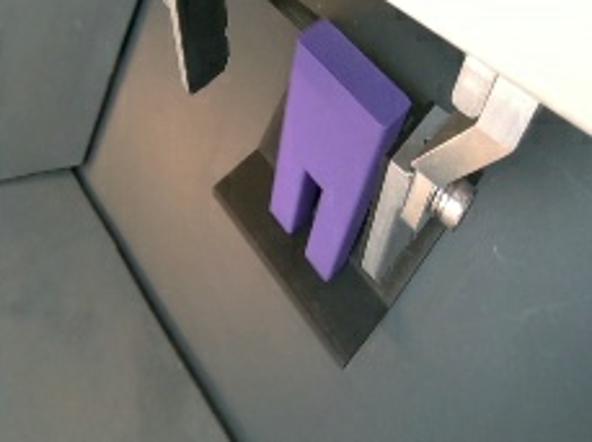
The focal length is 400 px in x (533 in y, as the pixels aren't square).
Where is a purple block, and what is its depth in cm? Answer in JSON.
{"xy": [345, 115], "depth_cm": 17.5}
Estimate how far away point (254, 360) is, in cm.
30.5
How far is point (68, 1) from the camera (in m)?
0.333
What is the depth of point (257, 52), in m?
0.286
